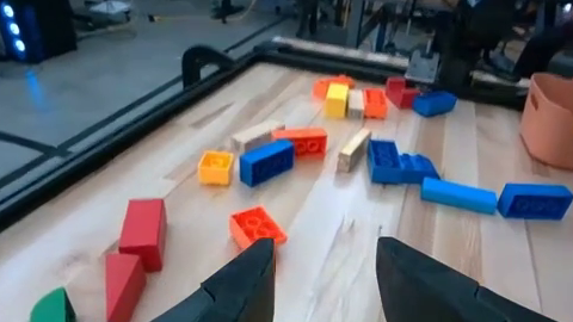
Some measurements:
(1) Because of the short red block at [124, 270], which side of the frame is the safe lane, right or left?
(A) right
(B) left
Solution: A
(2) To set a cup down as far from the short red block at [124, 270] as possible, which side of the image should it go on, right or left?
(A) right
(B) left
Solution: A
